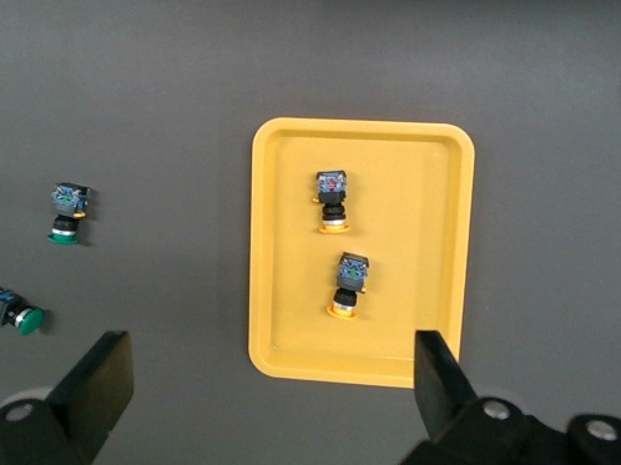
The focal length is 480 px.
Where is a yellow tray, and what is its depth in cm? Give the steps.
Pixel: (409, 170)
Endpoints: (354, 382), (364, 121)
Span in the image = sqrt((364 - 354)^2 + (382 - 121)^2) = 261 px
True span ≈ 33.5 cm
Distance = focal length * true span / span in the image = 480 * 33.5 / 261 = 61.6 cm
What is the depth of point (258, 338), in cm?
62.0
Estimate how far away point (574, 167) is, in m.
0.584
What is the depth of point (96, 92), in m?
0.638
